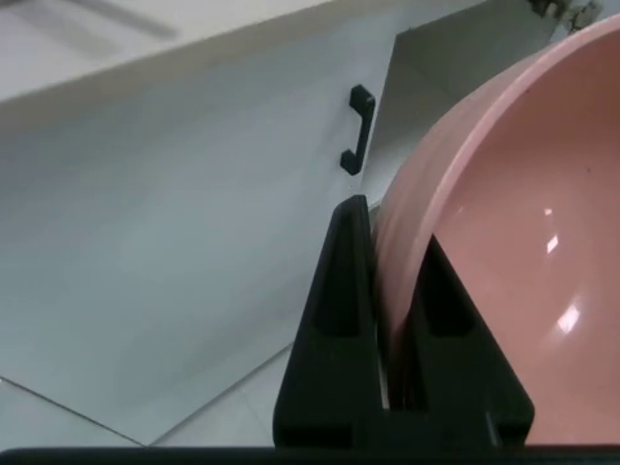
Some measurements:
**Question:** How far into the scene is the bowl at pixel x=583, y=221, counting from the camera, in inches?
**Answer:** 5.8 inches

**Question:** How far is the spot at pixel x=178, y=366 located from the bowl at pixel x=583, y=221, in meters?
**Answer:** 0.473 meters

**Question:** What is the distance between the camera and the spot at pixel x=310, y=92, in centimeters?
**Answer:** 33.8 centimeters

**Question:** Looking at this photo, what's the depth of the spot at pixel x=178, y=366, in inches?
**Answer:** 20.2 inches

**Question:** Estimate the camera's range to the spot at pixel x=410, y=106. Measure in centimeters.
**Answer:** 77.7 centimeters

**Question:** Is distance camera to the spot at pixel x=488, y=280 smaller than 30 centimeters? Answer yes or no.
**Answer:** Yes

